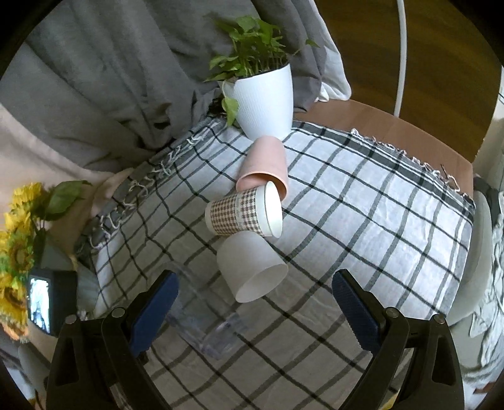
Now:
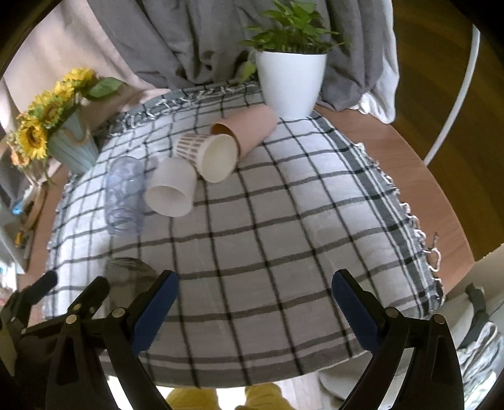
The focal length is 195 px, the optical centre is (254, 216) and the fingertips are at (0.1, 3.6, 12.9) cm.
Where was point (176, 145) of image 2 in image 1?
[208, 221]
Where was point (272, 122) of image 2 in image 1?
[281, 148]
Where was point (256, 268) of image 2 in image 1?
[376, 278]
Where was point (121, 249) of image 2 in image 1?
[230, 362]
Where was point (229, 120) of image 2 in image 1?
[254, 166]
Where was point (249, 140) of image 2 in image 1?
[284, 175]
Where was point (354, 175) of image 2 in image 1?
[371, 159]
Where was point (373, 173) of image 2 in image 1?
[380, 149]
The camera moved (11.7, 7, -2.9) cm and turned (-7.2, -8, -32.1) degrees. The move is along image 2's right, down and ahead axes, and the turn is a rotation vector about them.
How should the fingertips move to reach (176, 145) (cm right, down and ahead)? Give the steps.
Match in image 1: (208, 221)
Lens distortion: too large to triangulate
Depth by eye ≈ 28.4 cm
Right of the camera ≈ -12.8 cm
Down from the camera ≈ -11.7 cm
From the fingertips = (right, down, depth) - fingertips = (-12.8, -11.7, 28.4) - (0.1, 3.6, 12.9) = (-12.9, -15.3, 15.5) cm
Between the fingers? no
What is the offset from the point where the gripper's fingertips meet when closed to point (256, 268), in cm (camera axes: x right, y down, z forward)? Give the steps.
Match in image 1: (376, 278)
Lens distortion: too large to triangulate
Depth by eye ≈ 22.1 cm
Right of the camera ≈ 0.2 cm
Down from the camera ≈ 6.1 cm
From the fingertips = (right, down, depth) - fingertips = (0.2, 6.1, 22.1) - (0.1, 3.6, 12.9) = (0.1, 2.5, 9.2) cm
Between the fingers? no
